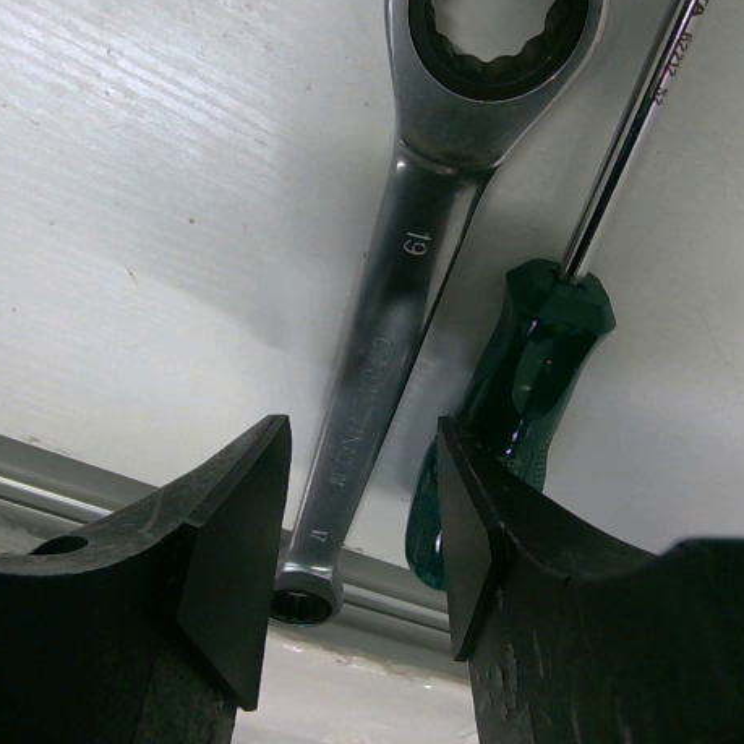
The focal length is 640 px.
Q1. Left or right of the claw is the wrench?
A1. right

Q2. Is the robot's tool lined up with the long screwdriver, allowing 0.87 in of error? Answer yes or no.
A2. no

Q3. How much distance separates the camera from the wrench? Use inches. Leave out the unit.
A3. 4.3

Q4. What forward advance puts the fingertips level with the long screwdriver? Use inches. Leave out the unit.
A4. 0.4

